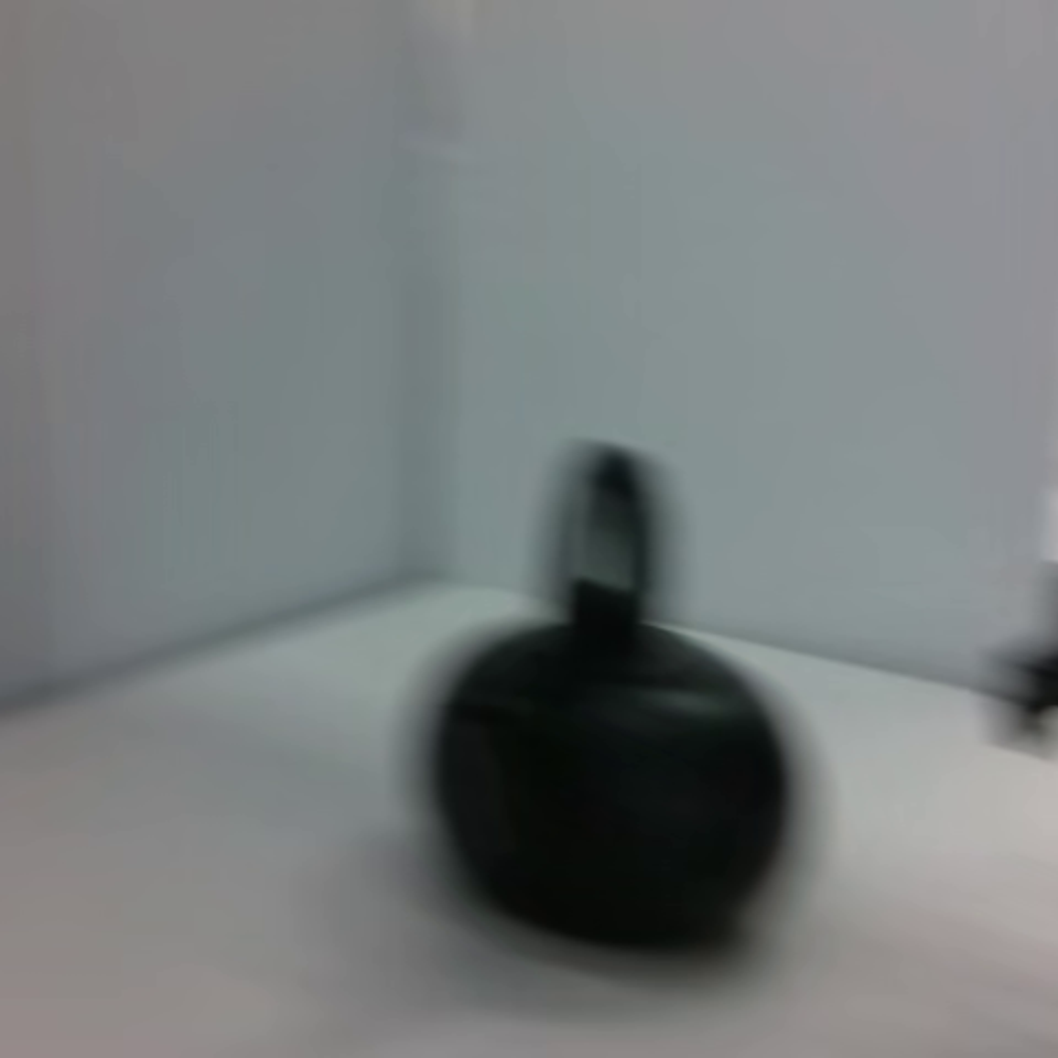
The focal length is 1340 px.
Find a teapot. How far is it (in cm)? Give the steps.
Location: (609, 776)
Endpoints: (494, 642), (785, 807)
Apparent span = √((785 - 494)² + (807 - 642)²) = 335 px
Actual span ≈ 10.5 cm
Depth = focal length × actual span / apparent span = 1340 × 10.5 / 335 = 42.0 cm
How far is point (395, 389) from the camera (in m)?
0.90
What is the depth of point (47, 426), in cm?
61.1
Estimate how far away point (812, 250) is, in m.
0.81
